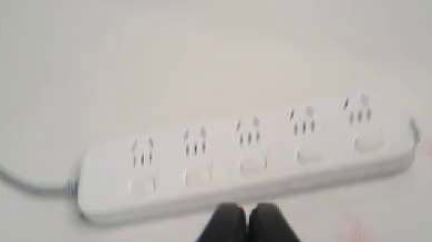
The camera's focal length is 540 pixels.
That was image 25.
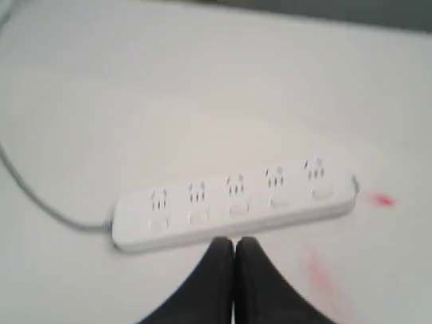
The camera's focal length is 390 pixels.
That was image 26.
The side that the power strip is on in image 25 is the right.
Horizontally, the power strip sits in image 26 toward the right.
